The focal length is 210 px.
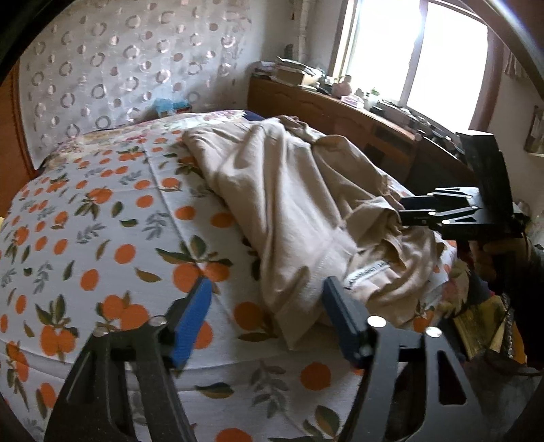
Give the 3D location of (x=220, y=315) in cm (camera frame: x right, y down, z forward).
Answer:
(-3.1, 5.7, 12.8)

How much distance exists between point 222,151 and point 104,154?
20.6cm

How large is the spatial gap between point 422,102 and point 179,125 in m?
1.778

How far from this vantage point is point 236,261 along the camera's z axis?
162 mm

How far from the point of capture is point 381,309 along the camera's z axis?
143 millimetres

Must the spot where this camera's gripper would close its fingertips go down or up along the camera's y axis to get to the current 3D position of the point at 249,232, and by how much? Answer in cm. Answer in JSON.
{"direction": "up", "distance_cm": 3.2}

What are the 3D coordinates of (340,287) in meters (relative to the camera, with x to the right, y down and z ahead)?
(0.036, 0.029, 0.097)

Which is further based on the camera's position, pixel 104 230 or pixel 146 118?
pixel 146 118

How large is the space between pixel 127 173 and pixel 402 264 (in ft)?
1.083

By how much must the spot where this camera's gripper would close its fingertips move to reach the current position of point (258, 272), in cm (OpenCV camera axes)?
(-0.7, -0.2, 2.8)

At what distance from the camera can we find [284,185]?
199 mm

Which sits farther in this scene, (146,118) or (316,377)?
(146,118)

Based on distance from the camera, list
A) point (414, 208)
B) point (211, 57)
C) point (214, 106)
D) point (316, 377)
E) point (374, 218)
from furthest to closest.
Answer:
point (214, 106), point (211, 57), point (414, 208), point (374, 218), point (316, 377)

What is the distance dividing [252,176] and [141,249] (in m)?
0.123

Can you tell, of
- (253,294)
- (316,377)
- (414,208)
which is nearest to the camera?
(316,377)

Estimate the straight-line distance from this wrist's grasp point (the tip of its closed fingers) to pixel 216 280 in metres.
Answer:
0.040

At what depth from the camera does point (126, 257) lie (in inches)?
5.57

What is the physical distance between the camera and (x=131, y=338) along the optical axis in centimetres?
6.2

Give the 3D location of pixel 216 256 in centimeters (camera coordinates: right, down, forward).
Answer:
(-4.0, 2.2, 16.1)

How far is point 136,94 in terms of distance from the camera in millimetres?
1299

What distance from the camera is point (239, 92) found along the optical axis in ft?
6.158

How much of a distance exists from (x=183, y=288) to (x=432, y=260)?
24.7 centimetres

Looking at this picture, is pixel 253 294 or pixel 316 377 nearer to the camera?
pixel 316 377

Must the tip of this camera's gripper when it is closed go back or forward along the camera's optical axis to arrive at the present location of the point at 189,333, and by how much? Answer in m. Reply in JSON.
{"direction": "back", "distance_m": 0.054}

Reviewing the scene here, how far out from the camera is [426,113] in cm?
109.7

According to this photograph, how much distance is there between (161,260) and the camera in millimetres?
147

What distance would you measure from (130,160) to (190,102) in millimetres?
1888
